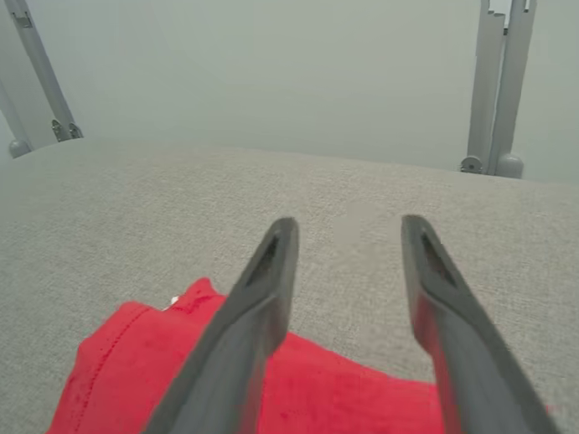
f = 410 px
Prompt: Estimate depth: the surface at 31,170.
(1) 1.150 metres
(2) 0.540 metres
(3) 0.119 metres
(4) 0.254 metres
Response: 2

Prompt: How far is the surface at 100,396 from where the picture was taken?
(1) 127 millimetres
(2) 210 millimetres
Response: 2

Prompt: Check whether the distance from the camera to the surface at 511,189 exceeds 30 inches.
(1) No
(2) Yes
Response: 1

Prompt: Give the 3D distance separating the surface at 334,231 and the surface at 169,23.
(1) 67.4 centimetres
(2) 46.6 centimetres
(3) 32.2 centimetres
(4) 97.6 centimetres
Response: 1

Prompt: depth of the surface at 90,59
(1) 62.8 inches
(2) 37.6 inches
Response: 2

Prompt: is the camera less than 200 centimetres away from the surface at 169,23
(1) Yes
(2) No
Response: 1

